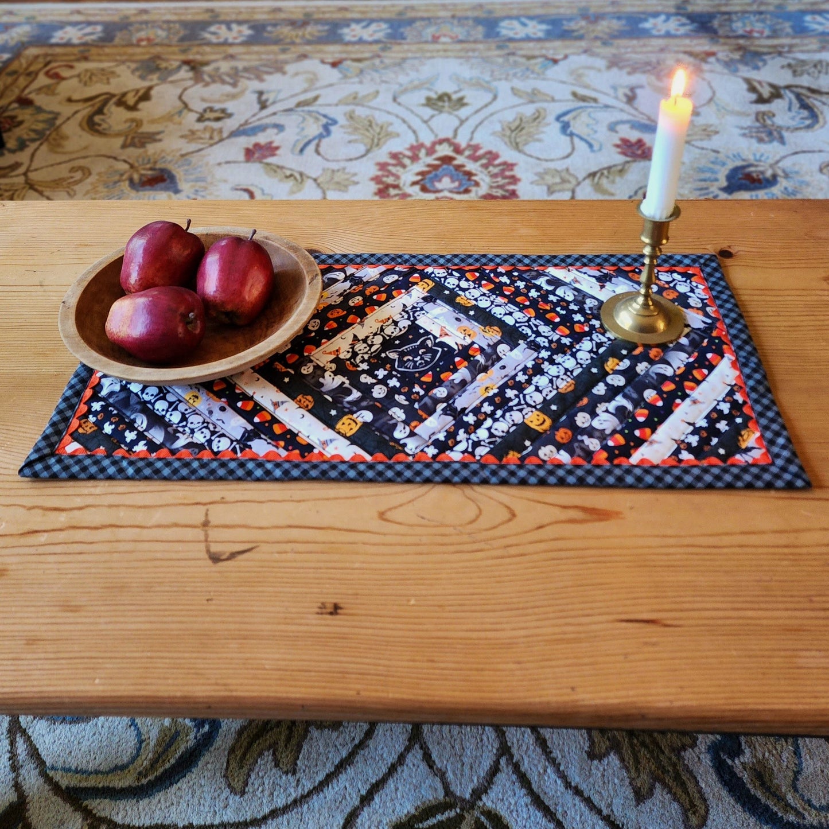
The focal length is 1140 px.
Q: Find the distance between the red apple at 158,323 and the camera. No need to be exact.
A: 94 centimeters
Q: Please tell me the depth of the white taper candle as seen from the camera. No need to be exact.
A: 89 centimeters
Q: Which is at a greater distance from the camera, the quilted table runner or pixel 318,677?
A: the quilted table runner
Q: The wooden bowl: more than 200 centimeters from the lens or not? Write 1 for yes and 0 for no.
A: 0
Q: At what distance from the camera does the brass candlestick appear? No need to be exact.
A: 100 centimeters
